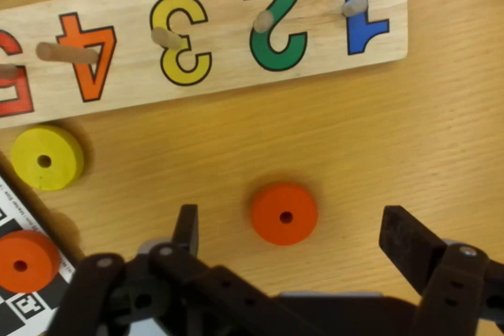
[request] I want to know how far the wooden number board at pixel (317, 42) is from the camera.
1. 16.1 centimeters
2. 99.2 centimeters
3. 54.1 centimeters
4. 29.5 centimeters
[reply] 1
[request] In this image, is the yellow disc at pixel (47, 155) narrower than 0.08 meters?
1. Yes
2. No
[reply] 1
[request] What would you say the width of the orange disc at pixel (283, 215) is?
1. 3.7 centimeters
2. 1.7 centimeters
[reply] 1
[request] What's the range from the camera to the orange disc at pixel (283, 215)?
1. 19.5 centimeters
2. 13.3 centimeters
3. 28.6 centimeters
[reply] 1
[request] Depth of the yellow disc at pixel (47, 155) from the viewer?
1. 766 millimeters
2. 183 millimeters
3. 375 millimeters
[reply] 2
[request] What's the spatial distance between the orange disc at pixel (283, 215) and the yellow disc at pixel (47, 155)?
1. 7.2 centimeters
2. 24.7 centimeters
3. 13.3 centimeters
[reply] 3
